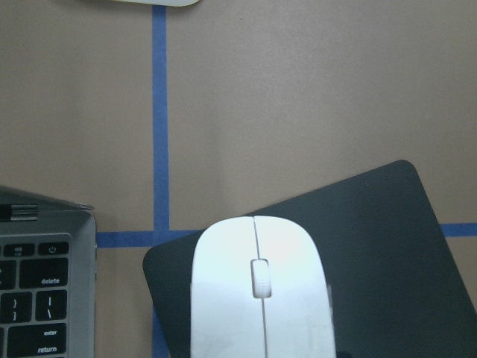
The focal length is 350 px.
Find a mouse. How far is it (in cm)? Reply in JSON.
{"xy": [261, 305], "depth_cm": 12.8}
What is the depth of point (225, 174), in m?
0.24
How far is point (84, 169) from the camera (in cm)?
22.6
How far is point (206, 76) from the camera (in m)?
0.25
